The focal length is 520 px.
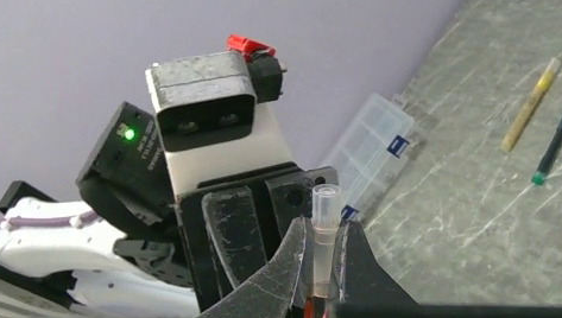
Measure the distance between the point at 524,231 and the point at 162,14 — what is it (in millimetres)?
526

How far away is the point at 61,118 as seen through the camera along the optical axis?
719 mm

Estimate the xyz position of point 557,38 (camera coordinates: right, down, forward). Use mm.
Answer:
(324, -142, 566)

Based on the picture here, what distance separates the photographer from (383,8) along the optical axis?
2.570 feet

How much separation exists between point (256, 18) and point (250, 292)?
0.686m

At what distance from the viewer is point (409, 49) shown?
81.4 centimetres

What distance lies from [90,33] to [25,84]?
4.04 inches

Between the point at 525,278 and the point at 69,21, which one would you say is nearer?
the point at 525,278

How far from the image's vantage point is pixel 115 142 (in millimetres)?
309

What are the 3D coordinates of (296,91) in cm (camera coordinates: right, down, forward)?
(2.5, -10.1, 78.8)

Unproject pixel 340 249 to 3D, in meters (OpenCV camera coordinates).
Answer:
(0.013, 0.020, 0.115)

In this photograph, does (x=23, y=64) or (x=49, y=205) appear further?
(x=23, y=64)

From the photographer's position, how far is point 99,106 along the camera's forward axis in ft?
2.383

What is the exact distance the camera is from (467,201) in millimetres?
564

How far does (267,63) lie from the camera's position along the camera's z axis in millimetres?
242

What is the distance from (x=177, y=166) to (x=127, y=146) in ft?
0.254

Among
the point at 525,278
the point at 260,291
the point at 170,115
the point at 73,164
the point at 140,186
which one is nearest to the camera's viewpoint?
the point at 260,291

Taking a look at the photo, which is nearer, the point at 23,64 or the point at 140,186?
the point at 140,186

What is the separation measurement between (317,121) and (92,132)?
0.320 metres

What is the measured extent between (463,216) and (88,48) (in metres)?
0.515

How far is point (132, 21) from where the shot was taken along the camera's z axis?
2.310 feet

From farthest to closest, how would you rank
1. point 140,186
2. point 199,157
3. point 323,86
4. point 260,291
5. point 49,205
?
point 323,86 → point 49,205 → point 140,186 → point 199,157 → point 260,291

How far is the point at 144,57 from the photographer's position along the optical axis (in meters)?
0.721
